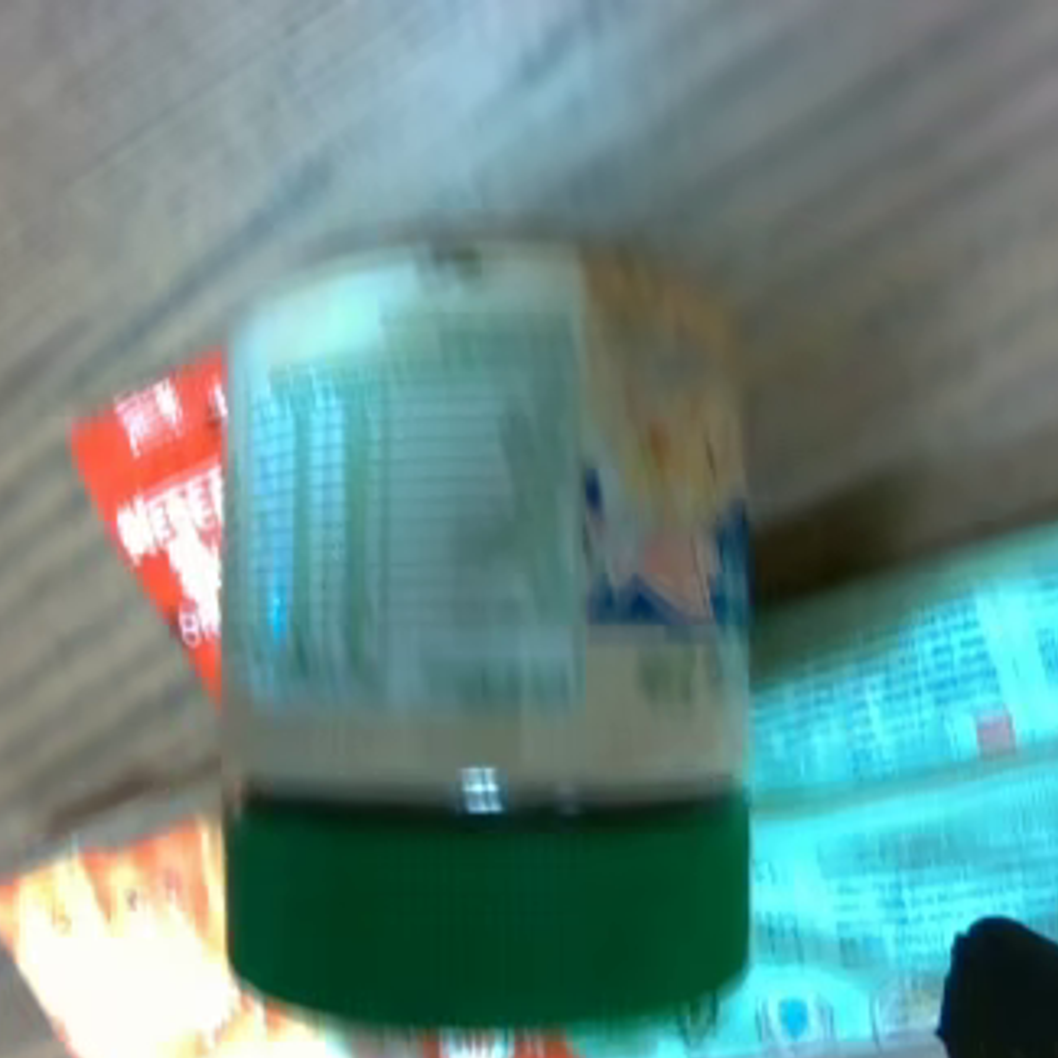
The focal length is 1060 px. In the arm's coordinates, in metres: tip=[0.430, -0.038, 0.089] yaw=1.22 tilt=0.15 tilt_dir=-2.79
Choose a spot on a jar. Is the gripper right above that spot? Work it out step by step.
Jar: at (486, 568)
Where the gripper would land: (484, 886)
Error right in the picture ~ -0.002 m
Error up in the picture ~ 0.030 m
Picture right, in the arm's axes = (cos(yaw), sin(yaw)) = (cos(1.22), sin(1.22)) = (0.344, 0.939)
Picture up, in the arm's axes = (-sin(yaw), cos(yaw)) = (-0.939, 0.344)
Move = error right * picture right + error up * picture up = -0.002 * (0.344, 0.939) + 0.030 * (-0.939, 0.344) = (-0.029, 0.008) m
New position = tip + move = (0.430, -0.038) + (-0.029, 0.008) = (0.401, -0.030) m
Length of the move = sqrt((-0.029)**2 + 0.008**2) = 0.030 m
Lined up (within 0.02 m)? 0.030 >= 0.02, so no
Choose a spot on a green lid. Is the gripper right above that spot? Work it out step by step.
Green lid: at (515, 922)
Where the gripper would land: (484, 886)
Error right in the picture ~ 0.003 m
Error up in the picture ~ -0.004 m
Picture right, in the arm's axes = (cos(yaw), sin(yaw)) = (cos(1.22), sin(1.22)) = (0.344, 0.939)
Picture up, in the arm's axes = (-sin(yaw), cos(yaw)) = (-0.939, 0.344)
Move = error right * picture right + error up * picture up = 0.003 * (0.344, 0.939) + (-0.004) * (-0.939, 0.344) = (0.005, 0.001) m
New position = tip + move = (0.430, -0.038) + (0.005, 0.001) = (0.435, -0.037) m
Length of the move = sqrt(0.005**2 + 0.001**2) = 0.005 m
Lined up (within 0.02 m)? 0.005 < 0.02, so yes
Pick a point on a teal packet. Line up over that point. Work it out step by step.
Teal packet: at (1036, 701)
Where the gripper would land: (484, 886)
Error right in the picture ~ 0.075 m
Error up in the picture ~ -0.001 m
Picture right, in the arm's axes = (cos(yaw), sin(yaw)) = (cos(1.22), sin(1.22)) = (0.344, 0.939)
Picture up, in the arm's axes = (-sin(yaw), cos(yaw)) = (-0.939, 0.344)
Move = error right * picture right + error up * picture up = 0.075 * (0.344, 0.939) + (-0.001) * (-0.939, 0.344) = (0.027, 0.070) m
New position = tip + move = (0.430, -0.038) + (0.027, 0.070) = (0.457, 0.032) m
Length of the move = sqrt(0.027**2 + 0.070**2) = 0.075 m
Lined up already (within 0.02 m)? 0.075 >= 0.02, so no
